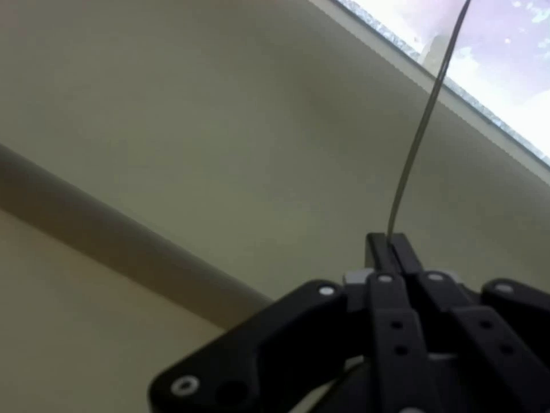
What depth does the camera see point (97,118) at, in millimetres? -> Roughly 218 millimetres.
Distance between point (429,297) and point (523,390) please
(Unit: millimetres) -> I get 44 millimetres.
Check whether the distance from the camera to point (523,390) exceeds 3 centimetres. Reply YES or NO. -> YES.
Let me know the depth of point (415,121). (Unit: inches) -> 12.0 inches from the camera.
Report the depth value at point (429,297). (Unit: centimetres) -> The depth is 11.5 centimetres.
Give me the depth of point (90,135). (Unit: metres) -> 0.215 metres from the camera.
